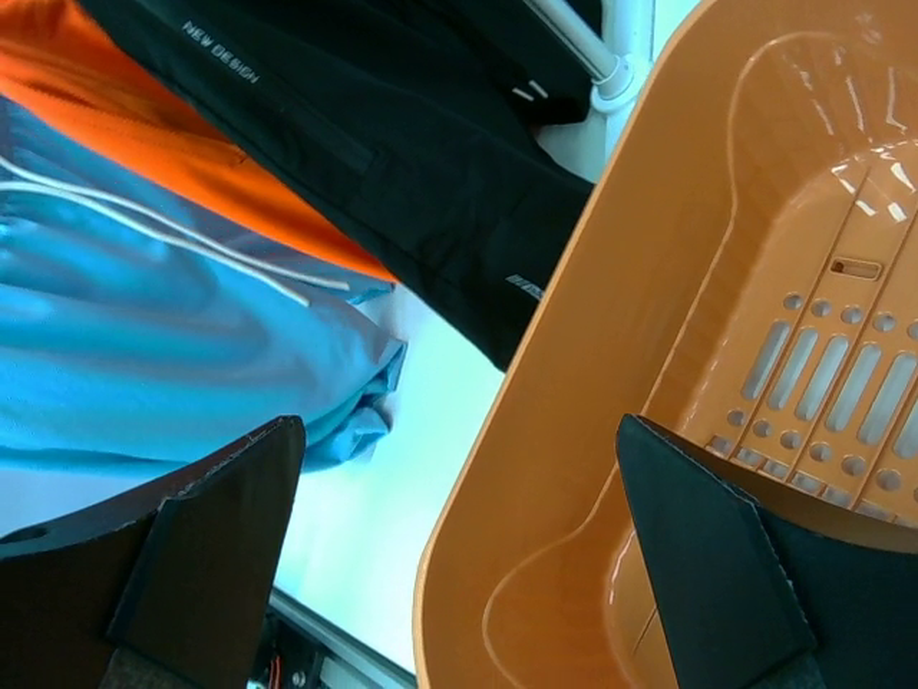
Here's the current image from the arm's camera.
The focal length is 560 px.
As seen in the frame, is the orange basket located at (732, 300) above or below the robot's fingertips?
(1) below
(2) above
(2) above
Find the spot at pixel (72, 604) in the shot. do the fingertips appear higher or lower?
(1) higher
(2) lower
(1) higher
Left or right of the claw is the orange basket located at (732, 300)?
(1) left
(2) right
(2) right
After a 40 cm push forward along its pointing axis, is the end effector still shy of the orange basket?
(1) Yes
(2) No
(2) No
